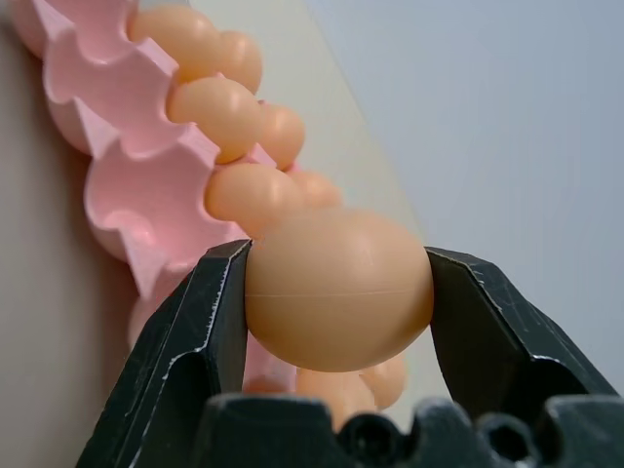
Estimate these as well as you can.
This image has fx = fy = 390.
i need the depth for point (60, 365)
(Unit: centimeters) 11.0 cm
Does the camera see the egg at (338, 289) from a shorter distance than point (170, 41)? Yes
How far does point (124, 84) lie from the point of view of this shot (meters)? 0.154 m
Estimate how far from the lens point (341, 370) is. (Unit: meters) 0.090 m
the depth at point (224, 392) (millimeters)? 66 mm
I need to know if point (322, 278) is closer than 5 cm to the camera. No
